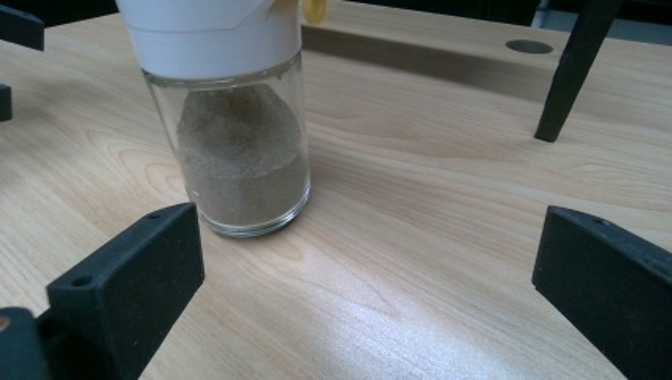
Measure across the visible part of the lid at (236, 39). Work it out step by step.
Physical size ≈ 5.6 cm
Endpoints: (130, 39), (300, 39)
Apparent size = 300 - 130 = 170 px
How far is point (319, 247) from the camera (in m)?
0.160
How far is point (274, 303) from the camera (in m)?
0.138
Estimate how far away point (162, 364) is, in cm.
11.9
